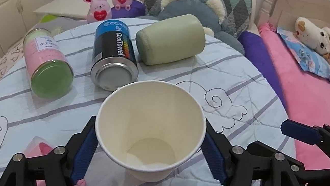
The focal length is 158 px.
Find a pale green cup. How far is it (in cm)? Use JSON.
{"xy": [171, 39], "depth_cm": 23.9}
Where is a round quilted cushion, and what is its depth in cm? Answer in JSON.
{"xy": [240, 72], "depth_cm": 26.6}
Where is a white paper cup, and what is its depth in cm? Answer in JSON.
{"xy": [151, 129], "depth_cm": 15.1}
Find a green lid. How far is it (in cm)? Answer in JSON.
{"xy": [49, 64], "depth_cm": 17.2}
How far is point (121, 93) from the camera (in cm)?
12.0
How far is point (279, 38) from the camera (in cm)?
73.8
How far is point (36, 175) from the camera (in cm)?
5.9
